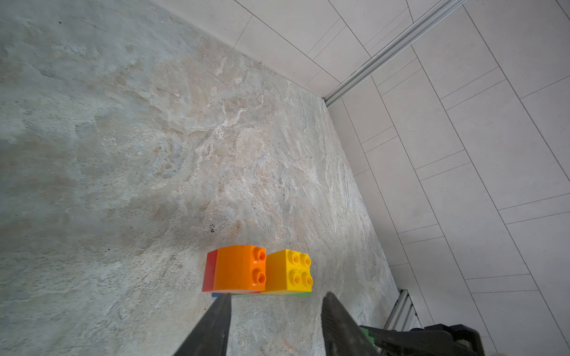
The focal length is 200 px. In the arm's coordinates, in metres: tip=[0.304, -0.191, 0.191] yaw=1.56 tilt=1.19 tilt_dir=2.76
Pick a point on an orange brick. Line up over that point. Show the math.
Orange brick: pixel (239, 268)
Where the gripper would land: (162, 313)
Error right in the picture: about 0.014 m
Error up in the picture: about 0.025 m
Picture right, in the arm's axes = (cos(yaw), sin(yaw)) = (cos(1.56), sin(1.56)) = (0.011, 1.000)
Picture up, in the arm's axes = (-sin(yaw), cos(yaw)) = (-1.000, 0.011)
Move = error right * picture right + error up * picture up = 0.014 * (0.011, 1.000) + 0.025 * (-1.000, 0.011) = (-0.025, 0.014) m
Goal = tip + move = (0.304, -0.191) + (-0.025, 0.014) = (0.279, -0.177) m
Length of the move = sqrt((-0.025)^2 + 0.014^2) = 0.029 m
Lined up before the move (within 0.02 m)? 0.029 >= 0.02, so no
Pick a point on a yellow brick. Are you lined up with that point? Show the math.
Yellow brick: pixel (289, 271)
Where the gripper would land: (162, 313)
Error right in the picture: about 0.054 m
Error up in the picture: about 0.026 m
Picture right, in the arm's axes = (cos(yaw), sin(yaw)) = (cos(1.56), sin(1.56)) = (0.011, 1.000)
Picture up, in the arm's axes = (-sin(yaw), cos(yaw)) = (-1.000, 0.011)
Move = error right * picture right + error up * picture up = 0.054 * (0.011, 1.000) + 0.026 * (-1.000, 0.011) = (-0.025, 0.054) m
Goal = tip + move = (0.304, -0.191) + (-0.025, 0.054) = (0.279, -0.137) m
Length of the move = sqrt((-0.025)^2 + 0.054^2) = 0.060 m
Lined up (within 0.02 m)? 0.060 >= 0.02, so no
